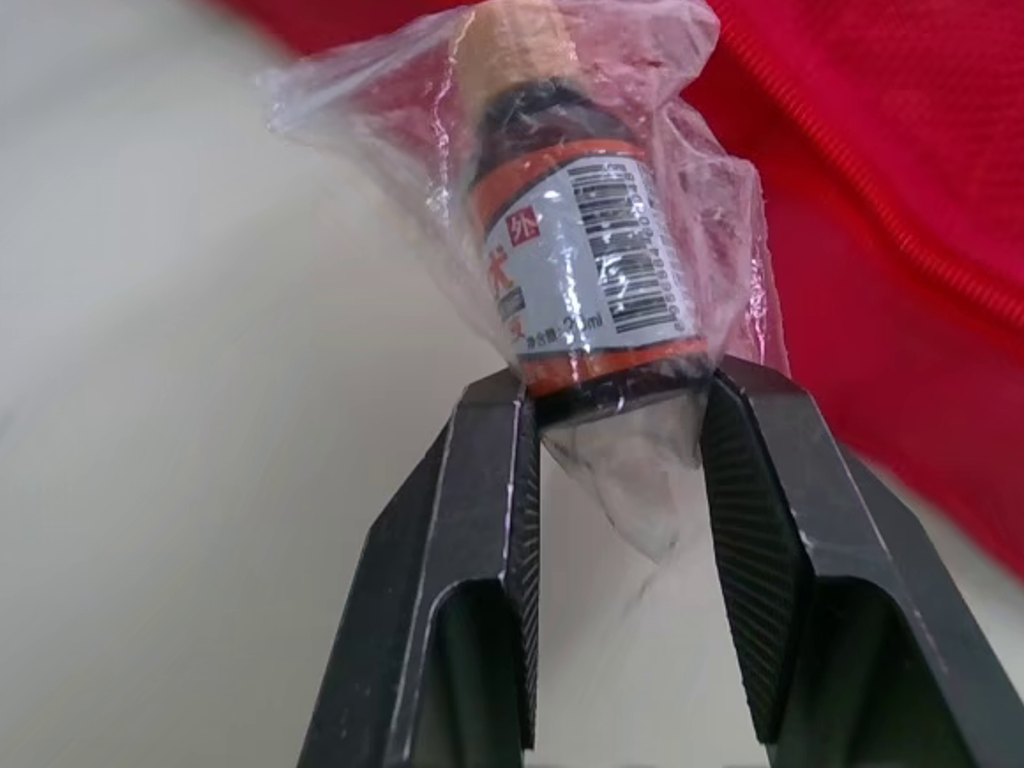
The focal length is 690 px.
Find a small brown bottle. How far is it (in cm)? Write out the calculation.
Pixel: (587, 283)
Opposite edges: (479, 231), (650, 174)
Size in the image = sqrt((650 - 479)^2 + (231 - 174)^2) = 180 px
Physical size: about 2.3 cm
Distance from the camera = focal length * physical size / size in the image = 690 * 2.3 / 180 = 8.8 cm
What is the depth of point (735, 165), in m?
0.103
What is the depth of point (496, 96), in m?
0.095
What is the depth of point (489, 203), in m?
0.089
